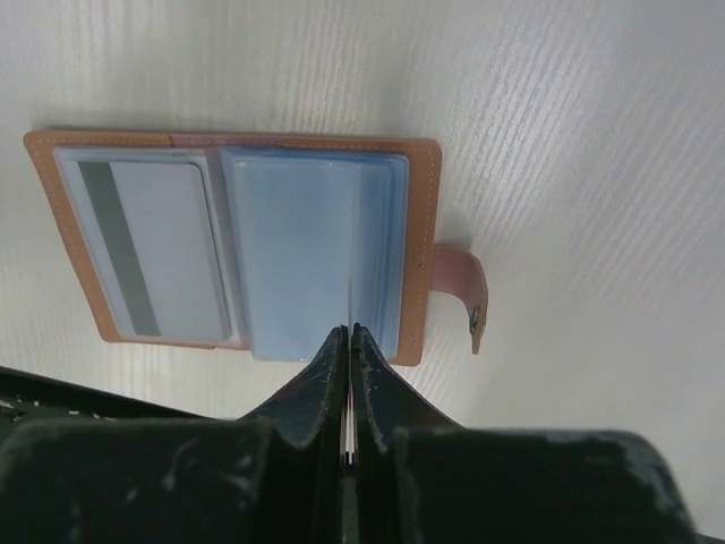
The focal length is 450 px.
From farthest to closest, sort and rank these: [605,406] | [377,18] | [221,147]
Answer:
[605,406] > [221,147] > [377,18]

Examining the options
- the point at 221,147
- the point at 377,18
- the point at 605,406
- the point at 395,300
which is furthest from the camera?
the point at 605,406

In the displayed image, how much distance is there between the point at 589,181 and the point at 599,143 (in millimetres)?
14

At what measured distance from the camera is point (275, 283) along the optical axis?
7.48 inches

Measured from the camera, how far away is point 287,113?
0.159 meters

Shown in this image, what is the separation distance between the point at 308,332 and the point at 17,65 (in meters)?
0.149

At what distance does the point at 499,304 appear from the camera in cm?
19.3

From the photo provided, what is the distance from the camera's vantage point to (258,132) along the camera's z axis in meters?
0.164

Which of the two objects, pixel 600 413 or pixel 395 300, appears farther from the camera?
pixel 600 413

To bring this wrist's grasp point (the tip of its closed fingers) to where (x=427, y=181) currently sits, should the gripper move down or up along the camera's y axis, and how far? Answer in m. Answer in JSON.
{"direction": "up", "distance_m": 0.055}

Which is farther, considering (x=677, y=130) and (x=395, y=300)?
(x=395, y=300)

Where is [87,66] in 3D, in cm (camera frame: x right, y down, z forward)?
(-9.8, -7.5, 15.7)

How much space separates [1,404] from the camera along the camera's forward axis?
26.4 centimetres

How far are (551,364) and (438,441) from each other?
0.196m

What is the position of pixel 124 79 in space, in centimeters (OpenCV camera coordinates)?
(-8.6, -7.0, 15.8)

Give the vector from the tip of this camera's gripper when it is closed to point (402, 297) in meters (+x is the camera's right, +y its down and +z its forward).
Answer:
(0.021, -0.011, 0.042)

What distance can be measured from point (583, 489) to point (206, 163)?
0.164 m

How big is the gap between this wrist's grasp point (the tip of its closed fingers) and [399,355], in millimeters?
64

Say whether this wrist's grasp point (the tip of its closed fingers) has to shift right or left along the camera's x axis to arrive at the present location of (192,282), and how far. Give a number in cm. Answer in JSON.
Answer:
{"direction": "left", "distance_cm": 7.1}

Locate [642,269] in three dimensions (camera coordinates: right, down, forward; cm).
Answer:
(11.3, -0.3, 17.7)

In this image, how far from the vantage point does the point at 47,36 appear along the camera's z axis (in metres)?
0.153

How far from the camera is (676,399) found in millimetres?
213

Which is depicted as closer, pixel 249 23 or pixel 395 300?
pixel 249 23

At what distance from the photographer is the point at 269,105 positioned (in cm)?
15.8

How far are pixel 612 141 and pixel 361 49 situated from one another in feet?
0.301

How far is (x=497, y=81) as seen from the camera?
0.481 feet

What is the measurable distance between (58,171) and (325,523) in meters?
0.178
